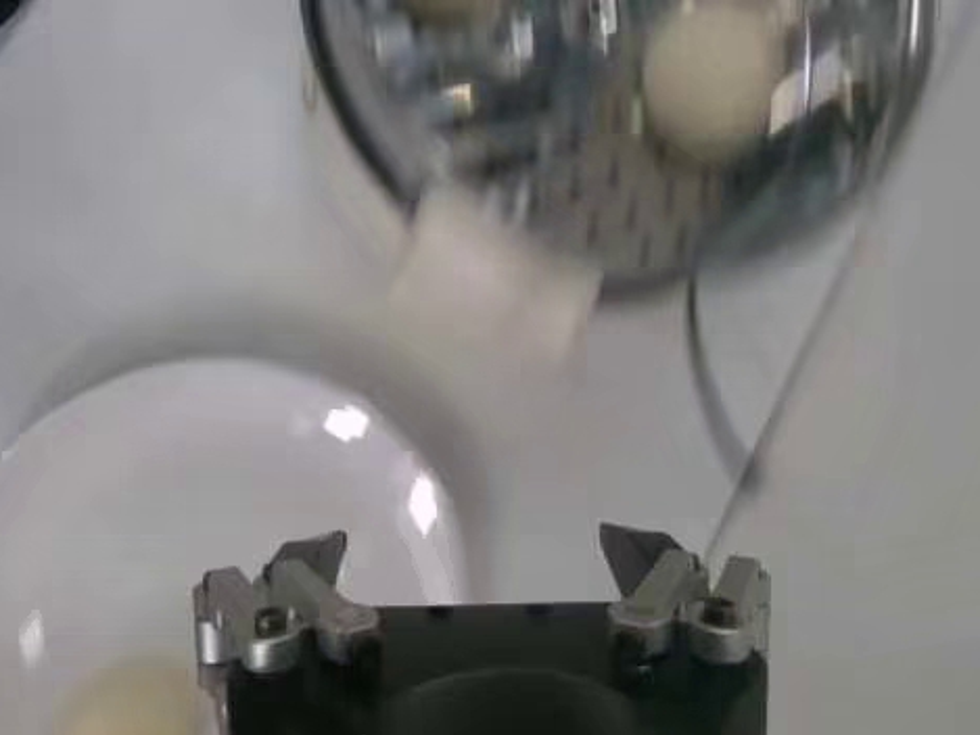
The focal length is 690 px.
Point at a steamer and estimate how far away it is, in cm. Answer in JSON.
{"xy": [475, 128], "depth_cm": 34.0}
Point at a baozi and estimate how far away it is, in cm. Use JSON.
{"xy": [122, 715], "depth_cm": 42.2}
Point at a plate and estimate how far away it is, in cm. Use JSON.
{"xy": [205, 481], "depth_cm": 43.8}
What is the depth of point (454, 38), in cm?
33.7
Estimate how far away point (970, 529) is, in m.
0.613
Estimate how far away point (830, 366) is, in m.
0.574
